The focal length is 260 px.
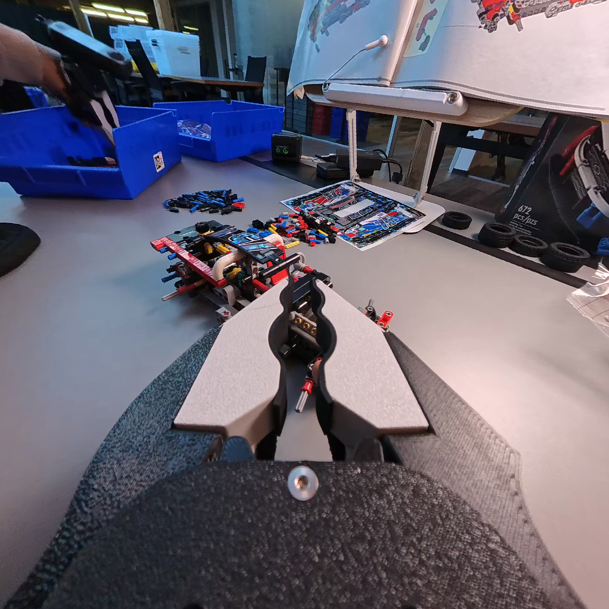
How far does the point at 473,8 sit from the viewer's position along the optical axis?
27.9 cm

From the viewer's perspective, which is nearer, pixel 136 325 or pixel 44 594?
pixel 44 594

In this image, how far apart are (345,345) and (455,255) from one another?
34.2 cm

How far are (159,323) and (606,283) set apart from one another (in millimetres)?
394

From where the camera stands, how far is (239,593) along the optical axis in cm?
3.8

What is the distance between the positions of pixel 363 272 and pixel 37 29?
21.672 feet

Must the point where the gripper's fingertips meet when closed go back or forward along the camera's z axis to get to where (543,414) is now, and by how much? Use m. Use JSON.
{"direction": "forward", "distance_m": 0.034}

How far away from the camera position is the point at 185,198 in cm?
44.4

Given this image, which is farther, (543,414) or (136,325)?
(136,325)

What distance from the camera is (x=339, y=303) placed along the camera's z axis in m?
0.111

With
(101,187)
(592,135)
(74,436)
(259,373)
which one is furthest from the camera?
(101,187)

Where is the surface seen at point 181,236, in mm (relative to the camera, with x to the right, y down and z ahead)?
(-125, -70, 262)

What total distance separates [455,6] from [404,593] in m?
0.481

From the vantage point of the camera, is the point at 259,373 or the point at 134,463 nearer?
the point at 134,463

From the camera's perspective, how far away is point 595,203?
32.4 centimetres

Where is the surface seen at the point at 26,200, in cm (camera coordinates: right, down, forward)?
(-45.2, -16.9, 41.5)

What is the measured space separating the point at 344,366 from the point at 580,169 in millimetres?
461

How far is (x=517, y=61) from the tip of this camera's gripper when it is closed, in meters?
0.352

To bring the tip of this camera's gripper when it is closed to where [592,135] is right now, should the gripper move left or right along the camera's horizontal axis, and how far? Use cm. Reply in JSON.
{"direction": "right", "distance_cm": 34.9}

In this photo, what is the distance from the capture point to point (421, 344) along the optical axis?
0.231 m

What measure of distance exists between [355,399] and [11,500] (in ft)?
0.645

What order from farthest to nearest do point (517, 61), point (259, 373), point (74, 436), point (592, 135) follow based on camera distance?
point (592, 135) → point (517, 61) → point (74, 436) → point (259, 373)

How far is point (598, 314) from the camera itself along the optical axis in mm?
202

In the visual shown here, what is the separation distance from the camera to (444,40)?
0.297 metres

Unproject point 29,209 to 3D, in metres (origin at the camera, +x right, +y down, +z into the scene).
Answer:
(-0.422, -0.146, 0.393)

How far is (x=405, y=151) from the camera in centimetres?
389.8

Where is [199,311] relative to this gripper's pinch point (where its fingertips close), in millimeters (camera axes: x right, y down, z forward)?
(-101, 22, 95)
